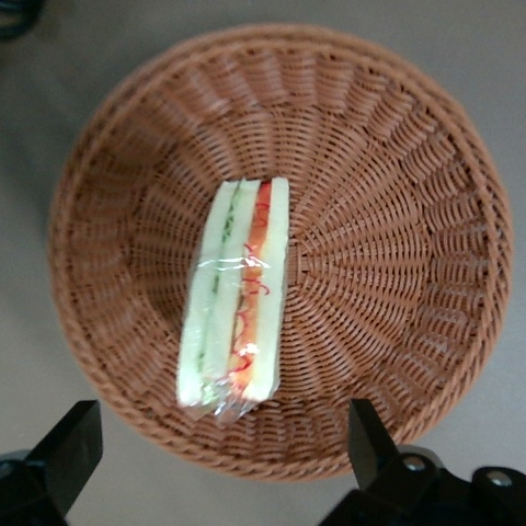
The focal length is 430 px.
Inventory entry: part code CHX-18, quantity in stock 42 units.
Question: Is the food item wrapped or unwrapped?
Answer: It is wrapped in clear film.

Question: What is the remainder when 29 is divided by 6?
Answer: The remainder is 5.

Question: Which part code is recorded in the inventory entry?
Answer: The recorded part code is CHX-18.

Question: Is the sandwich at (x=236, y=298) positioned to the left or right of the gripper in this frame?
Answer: left

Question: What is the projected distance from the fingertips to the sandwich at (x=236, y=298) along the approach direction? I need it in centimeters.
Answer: 7.4 cm

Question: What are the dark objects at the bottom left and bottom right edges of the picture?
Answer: They appear to be the jaws of a gripper.

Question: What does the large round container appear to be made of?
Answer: It appears to be made of woven wicker.

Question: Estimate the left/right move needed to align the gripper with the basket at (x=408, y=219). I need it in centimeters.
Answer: 10.2 cm to the right

